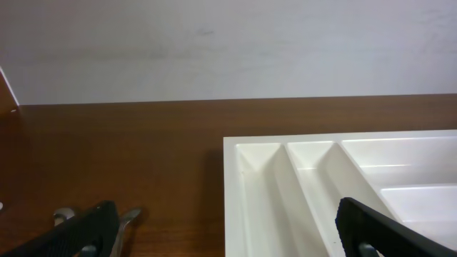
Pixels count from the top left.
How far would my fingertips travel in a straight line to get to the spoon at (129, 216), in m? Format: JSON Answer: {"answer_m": 0.245}
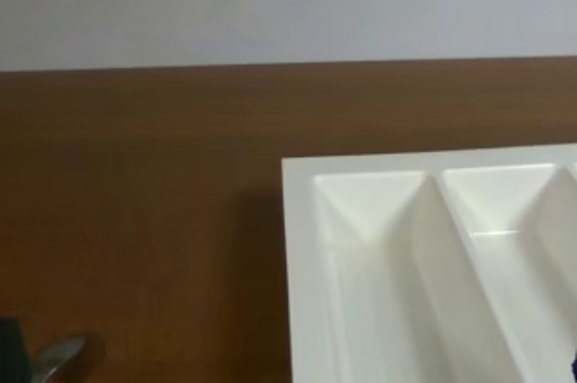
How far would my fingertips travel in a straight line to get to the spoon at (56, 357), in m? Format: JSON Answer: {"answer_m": 0.245}
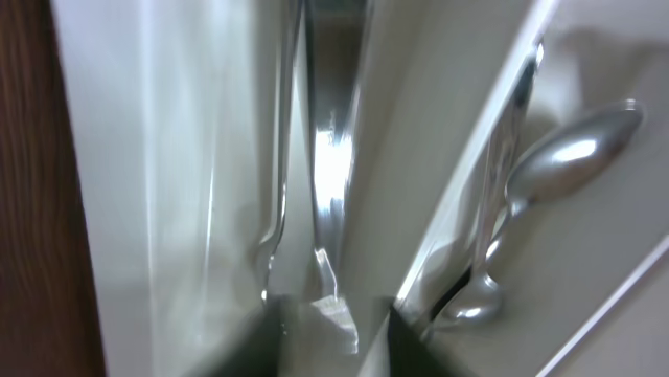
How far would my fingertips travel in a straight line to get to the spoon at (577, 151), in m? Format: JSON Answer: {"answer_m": 0.142}
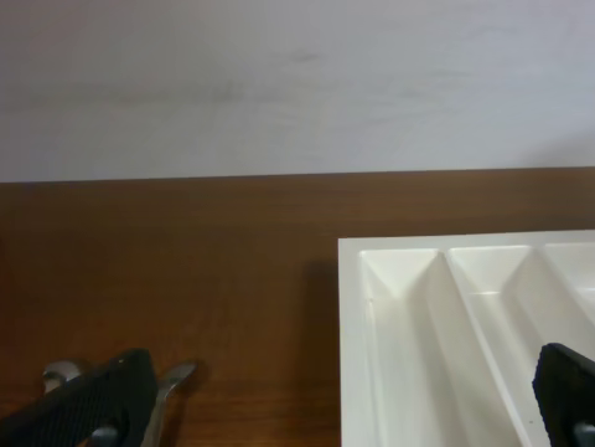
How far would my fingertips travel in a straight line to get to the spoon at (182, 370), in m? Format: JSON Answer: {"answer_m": 0.246}
